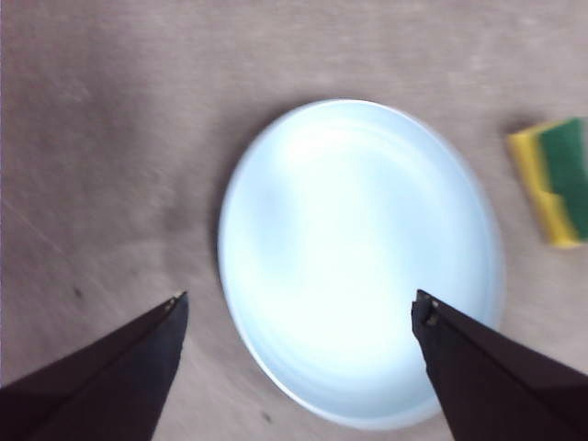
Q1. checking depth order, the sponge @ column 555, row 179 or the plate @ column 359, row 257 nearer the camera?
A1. the plate

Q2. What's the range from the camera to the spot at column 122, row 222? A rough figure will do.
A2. 9 in

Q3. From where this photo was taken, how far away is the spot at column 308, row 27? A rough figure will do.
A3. 12 in

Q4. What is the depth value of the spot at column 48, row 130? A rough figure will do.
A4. 9 in

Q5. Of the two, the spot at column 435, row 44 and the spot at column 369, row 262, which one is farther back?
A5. the spot at column 435, row 44

